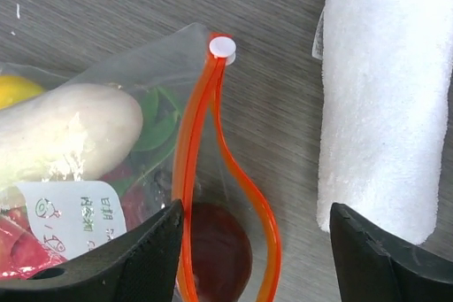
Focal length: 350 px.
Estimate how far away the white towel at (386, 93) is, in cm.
20.7
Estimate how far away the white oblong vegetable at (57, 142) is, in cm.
18.9
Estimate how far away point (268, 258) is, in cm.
26.9
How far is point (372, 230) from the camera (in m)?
0.11
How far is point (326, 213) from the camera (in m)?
0.23
